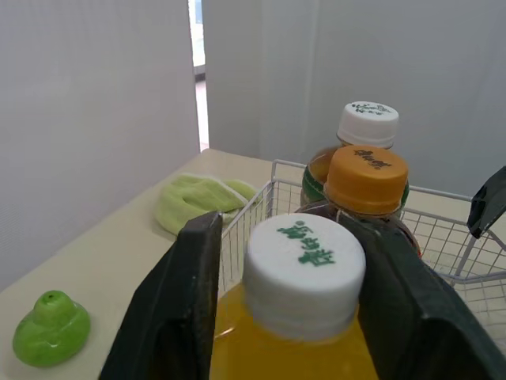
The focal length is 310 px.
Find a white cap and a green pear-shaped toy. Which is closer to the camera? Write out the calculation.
White cap: pixel (301, 292), depth ~ 6.7 cm
Green pear-shaped toy: pixel (51, 334), depth ~ 32.3 cm
Compare the depths: 6.7 < 32.3
Closer: white cap
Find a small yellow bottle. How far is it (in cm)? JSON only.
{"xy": [287, 324], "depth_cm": 7.2}
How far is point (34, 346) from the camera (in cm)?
32.1
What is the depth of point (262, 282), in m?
0.07
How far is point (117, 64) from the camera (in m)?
0.62
